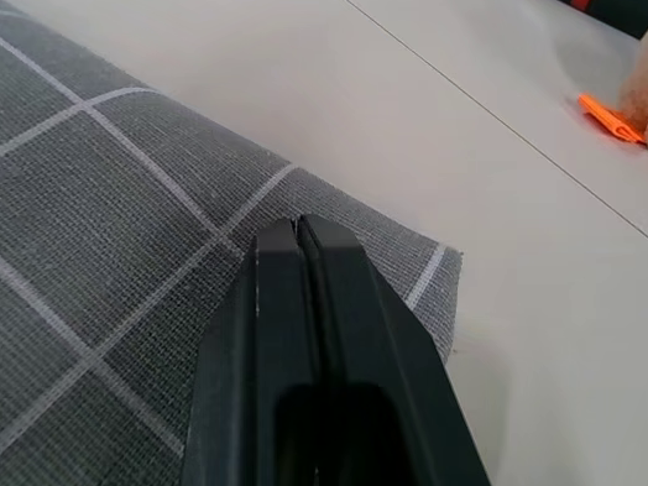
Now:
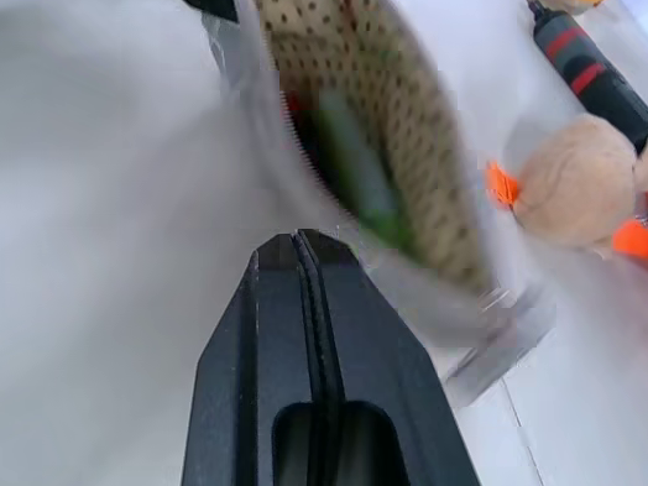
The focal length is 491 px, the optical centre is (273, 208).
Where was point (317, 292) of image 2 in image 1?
on the gripper
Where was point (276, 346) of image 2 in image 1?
on the gripper
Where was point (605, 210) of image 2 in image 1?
out of view
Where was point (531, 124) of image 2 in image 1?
[571, 46]
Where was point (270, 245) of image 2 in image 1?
on the gripper
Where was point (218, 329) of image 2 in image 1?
on the gripper
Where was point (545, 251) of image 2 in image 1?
out of view
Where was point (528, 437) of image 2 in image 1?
out of view
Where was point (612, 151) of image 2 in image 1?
out of view
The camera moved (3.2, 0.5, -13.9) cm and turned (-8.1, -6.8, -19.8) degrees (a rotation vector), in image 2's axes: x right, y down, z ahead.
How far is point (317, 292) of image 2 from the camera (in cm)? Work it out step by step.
Match in image 1: it moves with the camera, so can't triangulate
Estimated depth ≈ 7.2 cm
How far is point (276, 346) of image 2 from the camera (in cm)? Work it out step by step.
Match in image 1: it moves with the camera, so can't triangulate
Estimated depth ≈ 6.4 cm
